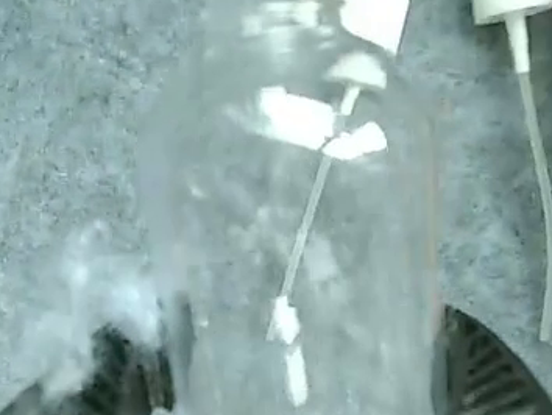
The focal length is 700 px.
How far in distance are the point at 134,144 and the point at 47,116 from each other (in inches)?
1.15

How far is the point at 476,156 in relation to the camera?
9.07 inches

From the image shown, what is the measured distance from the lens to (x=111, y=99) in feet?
0.73

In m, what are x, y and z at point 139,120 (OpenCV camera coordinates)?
(-0.044, -0.028, 0.224)

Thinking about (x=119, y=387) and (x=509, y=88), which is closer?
(x=119, y=387)

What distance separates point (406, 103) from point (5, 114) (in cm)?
12.9

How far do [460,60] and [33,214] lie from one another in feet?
0.48

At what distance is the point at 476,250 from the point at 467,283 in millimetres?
11

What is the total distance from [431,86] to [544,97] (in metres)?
0.04

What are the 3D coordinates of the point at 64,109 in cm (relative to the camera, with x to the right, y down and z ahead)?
(-6.8, -3.1, 22.3)

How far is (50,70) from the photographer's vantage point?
22.1 cm

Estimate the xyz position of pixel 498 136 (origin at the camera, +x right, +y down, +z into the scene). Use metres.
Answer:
(0.072, -0.023, 0.230)

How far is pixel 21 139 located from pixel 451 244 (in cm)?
14.5

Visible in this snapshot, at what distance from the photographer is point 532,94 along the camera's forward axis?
0.23m

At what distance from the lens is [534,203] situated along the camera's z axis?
23.4 cm

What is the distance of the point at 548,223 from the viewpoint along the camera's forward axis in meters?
0.23

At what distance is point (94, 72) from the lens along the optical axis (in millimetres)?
221

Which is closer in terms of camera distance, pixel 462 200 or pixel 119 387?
pixel 119 387

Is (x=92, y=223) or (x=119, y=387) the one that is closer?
(x=119, y=387)

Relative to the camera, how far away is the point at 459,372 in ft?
0.36

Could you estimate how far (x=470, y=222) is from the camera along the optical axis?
234 mm
